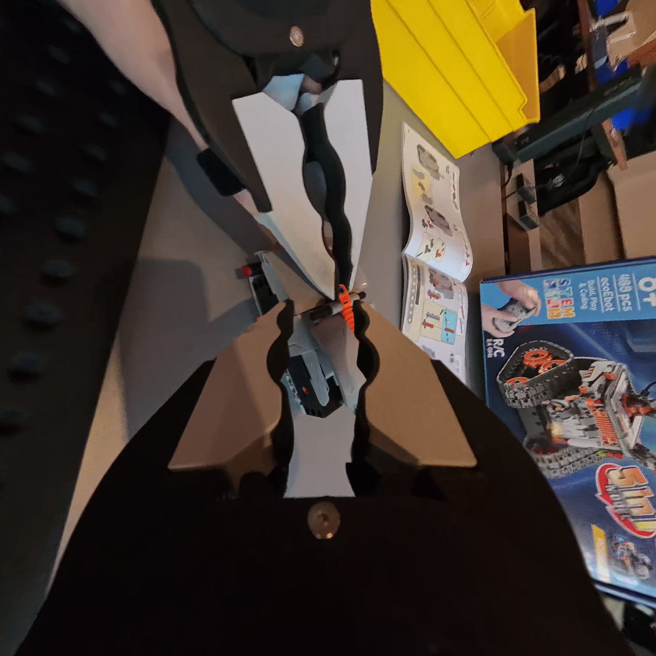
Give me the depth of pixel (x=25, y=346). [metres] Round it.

0.12

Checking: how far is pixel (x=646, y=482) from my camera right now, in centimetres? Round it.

26

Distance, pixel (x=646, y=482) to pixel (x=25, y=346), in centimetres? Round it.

47

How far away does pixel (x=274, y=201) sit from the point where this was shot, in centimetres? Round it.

12

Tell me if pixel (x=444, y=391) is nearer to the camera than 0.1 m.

yes

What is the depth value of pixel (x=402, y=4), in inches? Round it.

10

